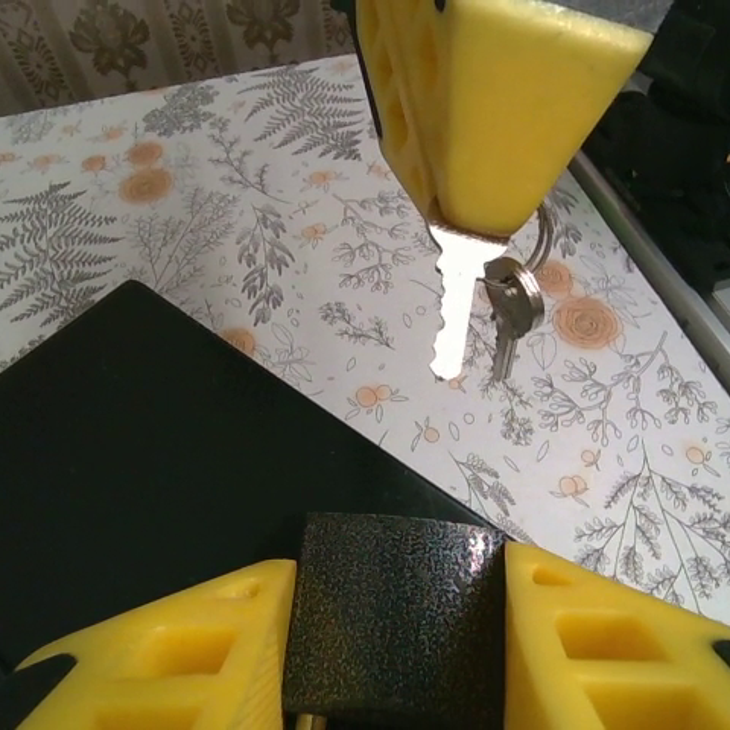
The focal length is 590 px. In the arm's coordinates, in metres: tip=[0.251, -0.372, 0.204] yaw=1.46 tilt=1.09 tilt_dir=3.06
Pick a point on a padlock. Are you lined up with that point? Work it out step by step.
Padlock: at (397, 586)
Where the gripper would land, going straight down: (390, 582)
Offset right in the image ≈ 0.001 m
Offset up in the image ≈ -0.003 m
Image right, in the arm's axes = (cos(yaw), sin(yaw)) = (cos(1.46), sin(1.46)) = (0.111, 0.994)
Image up, in the arm's axes = (-sin(yaw), cos(yaw)) = (-0.994, 0.111)
Move = offset right × image right + offset up × image up = 0.001 × (0.111, 0.994) + (-0.003) × (-0.994, 0.111) = (0.003, 0.001) m
Goal = tip + move = (0.251, -0.372) + (0.003, 0.001) = (0.254, -0.371) m
Distance to move = √(0.003² + 0.001²) = 0.003 m
Lined up (within 0.02 m)? 0.003 < 0.02, so yes
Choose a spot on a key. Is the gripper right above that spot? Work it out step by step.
Key: at (450, 304)
Where the gripper would land, going straight down: (390, 582)
Offset right in the image ≈ 0.013 m
Offset up in the image ≈ 0.041 m
Image right, in the arm's axes = (cos(yaw), sin(yaw)) = (cos(1.46), sin(1.46)) = (0.111, 0.994)
Image up, in the arm's axes = (-sin(yaw), cos(yaw)) = (-0.994, 0.111)
Move = offset right × image right + offset up × image up = 0.013 × (0.111, 0.994) + 0.041 × (-0.994, 0.111) = (-0.039, 0.017) m
Goal = tip + move = (0.251, -0.372) + (-0.039, 0.017) = (0.212, -0.355) m
Distance to move = √((-0.039)² + 0.017²) = 0.043 m
Lined up (within 0.02 m)? 0.043 ≥ 0.02, so no
